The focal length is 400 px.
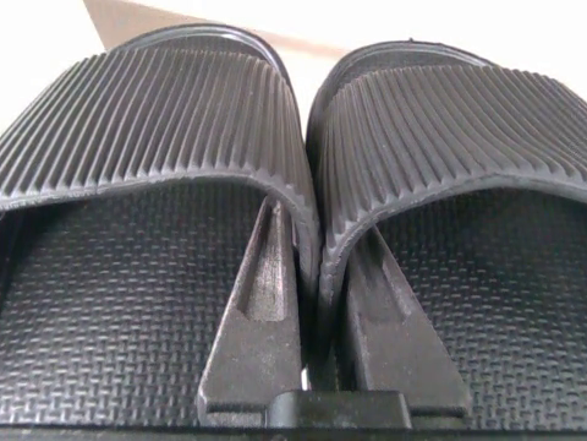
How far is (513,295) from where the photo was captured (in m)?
0.131

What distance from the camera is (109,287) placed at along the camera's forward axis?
0.424 feet

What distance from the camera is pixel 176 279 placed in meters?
0.131

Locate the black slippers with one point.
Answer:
(149, 159)

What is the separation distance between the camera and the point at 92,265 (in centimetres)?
13.2
